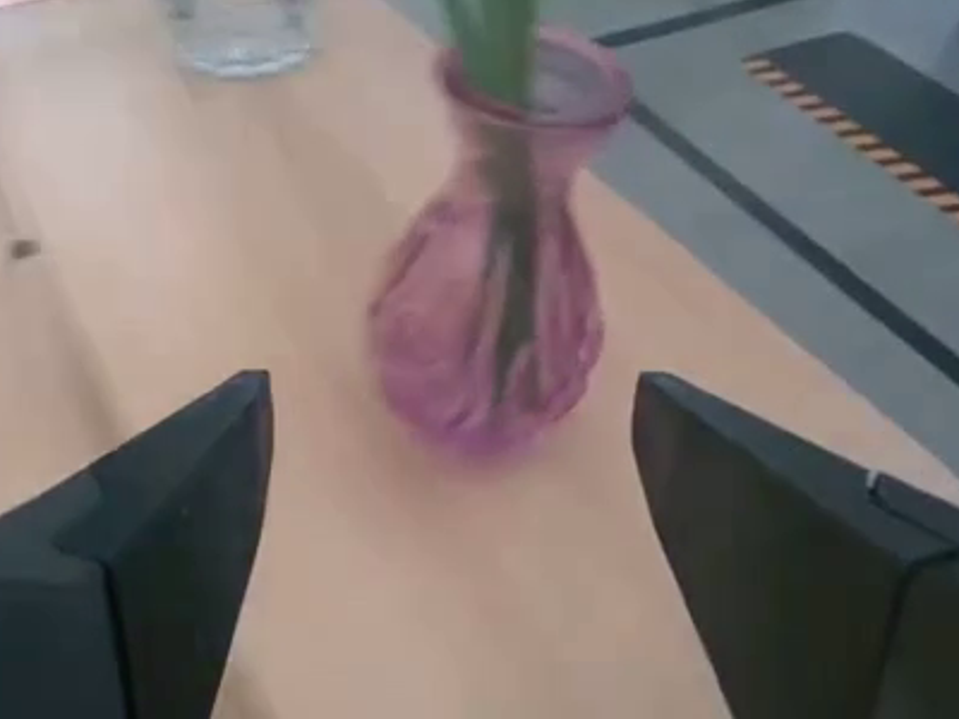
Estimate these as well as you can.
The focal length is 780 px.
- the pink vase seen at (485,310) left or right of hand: right
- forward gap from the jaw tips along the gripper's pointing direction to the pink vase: 0.074m
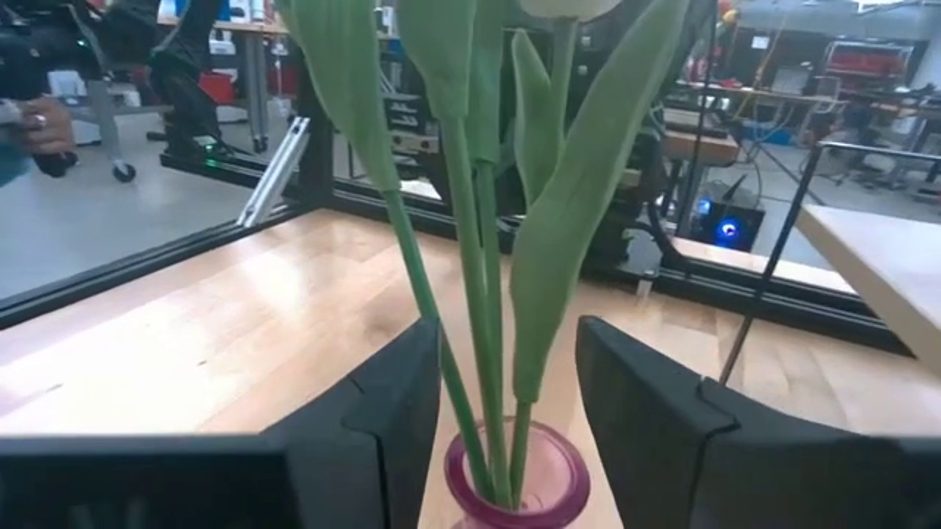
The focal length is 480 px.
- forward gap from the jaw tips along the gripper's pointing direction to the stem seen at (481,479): 0.006m
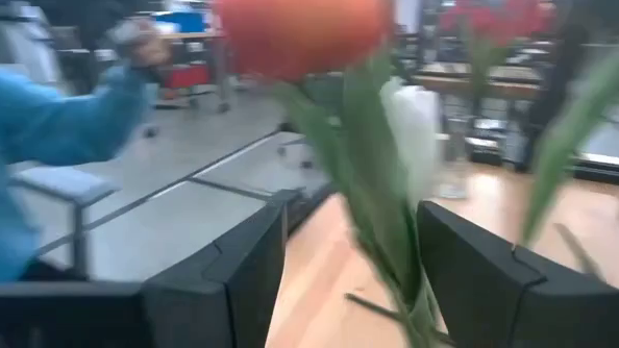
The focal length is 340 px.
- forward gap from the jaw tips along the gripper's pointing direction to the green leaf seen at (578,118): 0.033m
